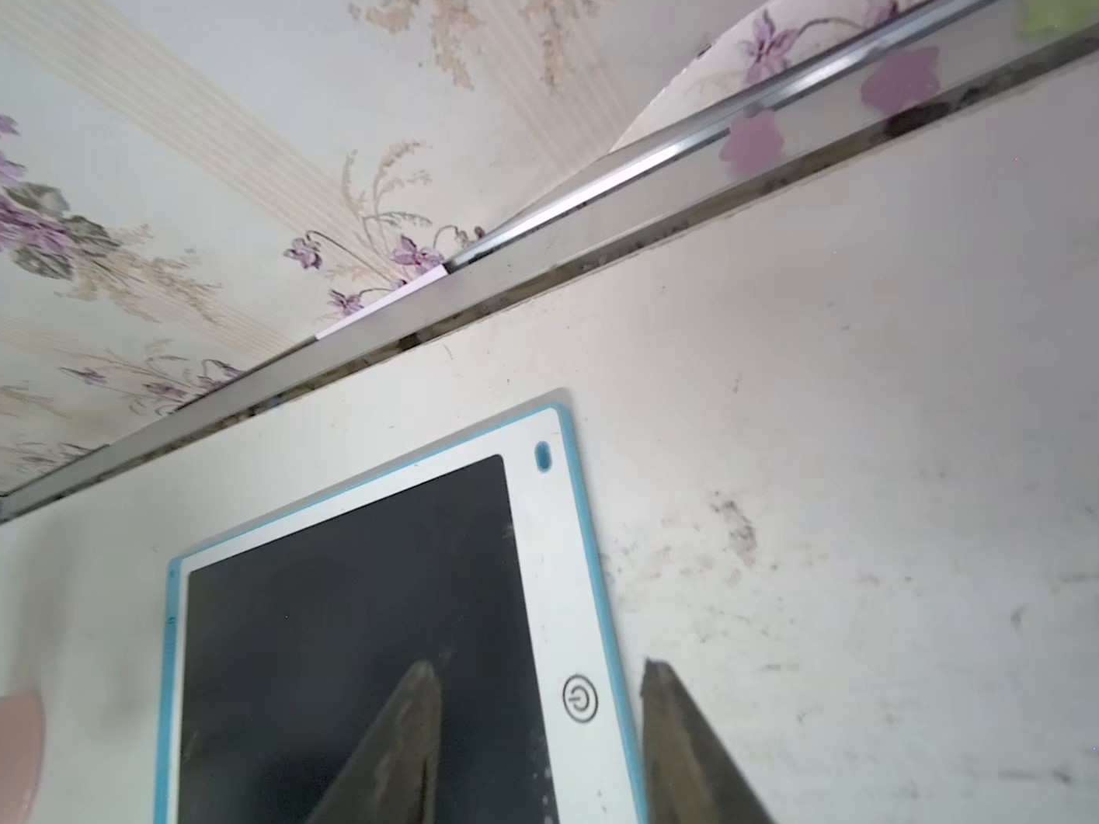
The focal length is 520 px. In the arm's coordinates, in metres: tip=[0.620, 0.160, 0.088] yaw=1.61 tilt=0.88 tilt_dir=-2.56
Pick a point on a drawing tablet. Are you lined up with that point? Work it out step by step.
Drawing tablet: pixel (440, 564)
Spot straight below the gripper: (671, 632)
Error right in the image ≈ -0.093 m
Error up in the image ≈ 0.017 m
Image right, in the arm's axes = (cos(yaw), sin(yaw)) = (cos(1.61), sin(1.61)) = (-0.039, 0.999)
Image up, in the arm's axes = (-sin(yaw), cos(yaw)) = (-0.999, -0.039)
Move = error right × image right + error up × image up = -0.093 × (-0.039, 0.999) + 0.017 × (-0.999, -0.039) = (-0.013, -0.094) m
New position = tip + move = (0.620, 0.160) + (-0.013, -0.094) = (0.607, 0.066) m
Length of the move = √((-0.013)² + (-0.094)²) = 0.095 m
Lined up (within 0.02 m)? 0.095 ≥ 0.02, so no
